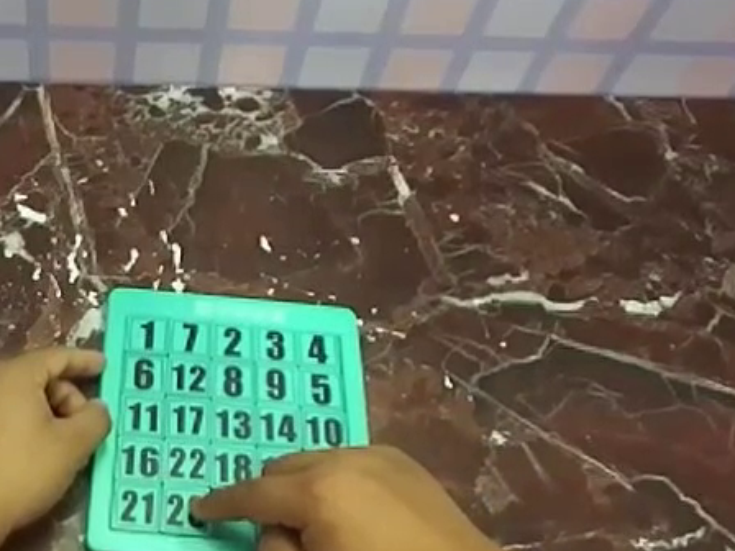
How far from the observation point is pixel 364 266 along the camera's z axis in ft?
2.329

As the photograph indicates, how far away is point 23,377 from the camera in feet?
1.602

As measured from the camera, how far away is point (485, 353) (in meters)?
0.697

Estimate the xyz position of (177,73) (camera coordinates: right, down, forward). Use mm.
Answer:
(-170, -185, 771)

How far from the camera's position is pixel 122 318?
611 mm

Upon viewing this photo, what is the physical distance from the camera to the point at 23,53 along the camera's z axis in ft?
2.328

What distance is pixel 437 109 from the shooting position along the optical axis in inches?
32.98

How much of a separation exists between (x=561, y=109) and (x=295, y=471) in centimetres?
51.9

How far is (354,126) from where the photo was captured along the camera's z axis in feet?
2.618

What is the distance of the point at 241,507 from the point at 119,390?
0.127m

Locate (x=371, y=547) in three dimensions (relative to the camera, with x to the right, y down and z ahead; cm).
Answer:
(0.1, 14.4, 48.0)

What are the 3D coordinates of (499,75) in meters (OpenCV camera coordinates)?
(0.120, -0.190, 0.866)

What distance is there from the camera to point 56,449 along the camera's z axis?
483 millimetres

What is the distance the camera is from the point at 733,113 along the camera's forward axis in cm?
93.3

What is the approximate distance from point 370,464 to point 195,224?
26.6 centimetres
